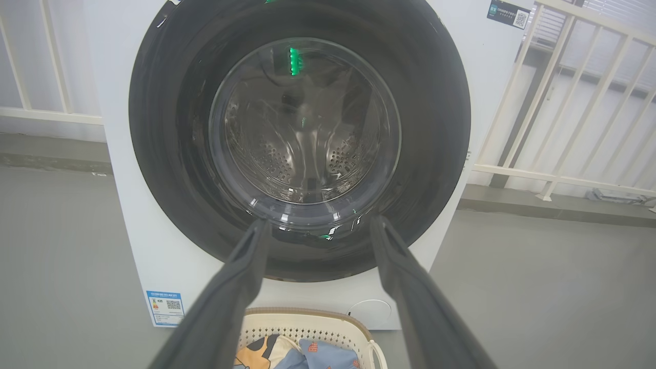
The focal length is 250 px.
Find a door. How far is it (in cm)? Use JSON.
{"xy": [430, 128], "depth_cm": 35.1}
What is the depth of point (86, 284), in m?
0.601
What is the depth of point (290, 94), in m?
0.378
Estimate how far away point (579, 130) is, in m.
1.132
